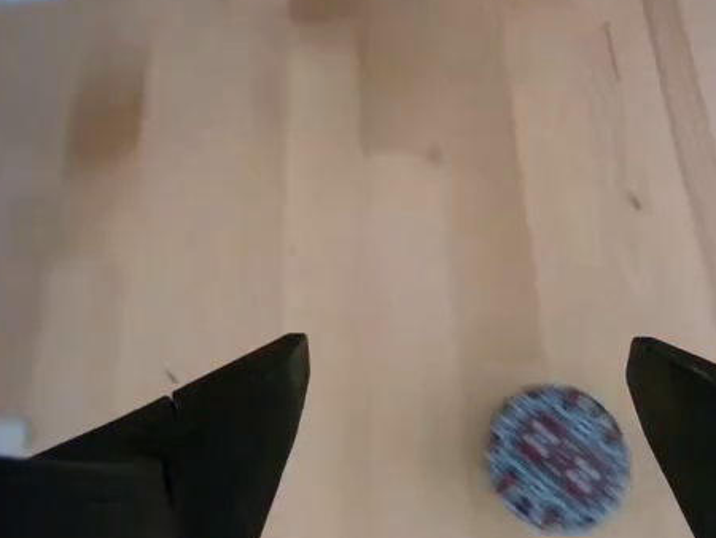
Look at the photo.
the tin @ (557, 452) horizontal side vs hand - Right
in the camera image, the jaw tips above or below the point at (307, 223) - Below
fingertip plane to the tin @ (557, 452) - 8.9 centimeters
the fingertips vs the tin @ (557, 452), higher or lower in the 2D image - Higher
